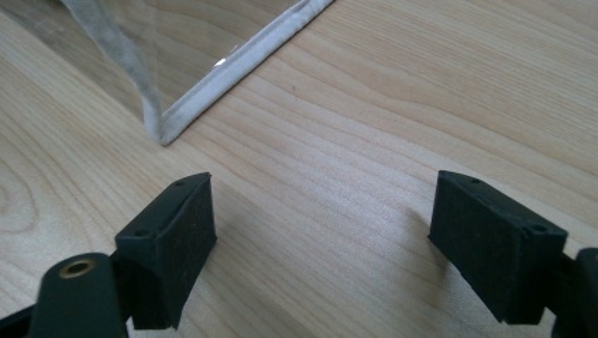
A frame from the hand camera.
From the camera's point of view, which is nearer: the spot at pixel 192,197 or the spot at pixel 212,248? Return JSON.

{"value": "spot at pixel 192,197"}

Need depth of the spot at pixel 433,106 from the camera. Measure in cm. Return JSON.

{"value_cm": 13.4}

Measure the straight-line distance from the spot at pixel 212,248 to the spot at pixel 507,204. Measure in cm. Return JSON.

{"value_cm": 8.7}

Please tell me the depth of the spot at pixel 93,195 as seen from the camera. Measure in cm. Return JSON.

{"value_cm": 11.4}

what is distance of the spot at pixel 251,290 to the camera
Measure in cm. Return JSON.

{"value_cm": 9.9}

